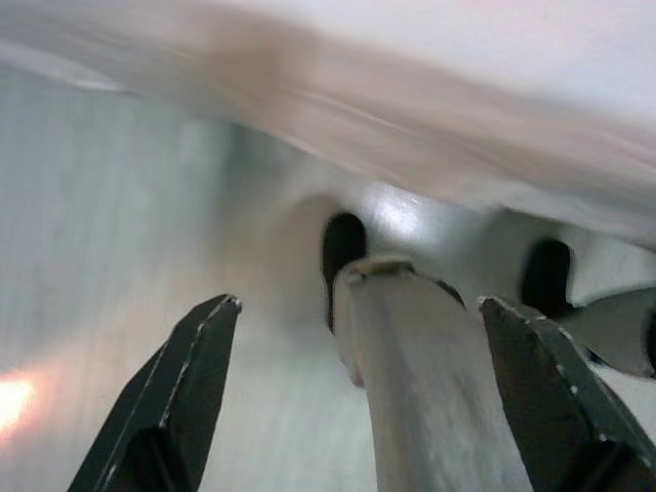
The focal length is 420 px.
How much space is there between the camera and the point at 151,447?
0.07m

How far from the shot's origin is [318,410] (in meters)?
0.67

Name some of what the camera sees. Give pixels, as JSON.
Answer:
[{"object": "blurred silver post", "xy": [419, 379]}]

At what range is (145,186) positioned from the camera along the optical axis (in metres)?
0.63

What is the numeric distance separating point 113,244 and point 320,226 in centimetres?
32.0

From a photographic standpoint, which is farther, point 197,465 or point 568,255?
point 568,255

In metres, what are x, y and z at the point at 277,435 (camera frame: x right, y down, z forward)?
(-0.089, 0.307, 0.678)

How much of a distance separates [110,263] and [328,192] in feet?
1.17

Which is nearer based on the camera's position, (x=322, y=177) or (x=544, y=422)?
(x=544, y=422)

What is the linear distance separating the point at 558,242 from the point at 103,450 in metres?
0.69

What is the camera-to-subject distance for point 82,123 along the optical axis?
0.62 metres

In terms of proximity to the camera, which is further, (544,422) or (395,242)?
(395,242)

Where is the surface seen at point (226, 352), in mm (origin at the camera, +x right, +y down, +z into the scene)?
(-26, 26, 102)

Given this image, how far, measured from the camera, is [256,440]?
67.6 centimetres

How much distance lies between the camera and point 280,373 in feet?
2.18

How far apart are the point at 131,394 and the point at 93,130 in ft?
2.20

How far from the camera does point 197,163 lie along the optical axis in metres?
0.62

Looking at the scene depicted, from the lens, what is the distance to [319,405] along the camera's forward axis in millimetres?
671
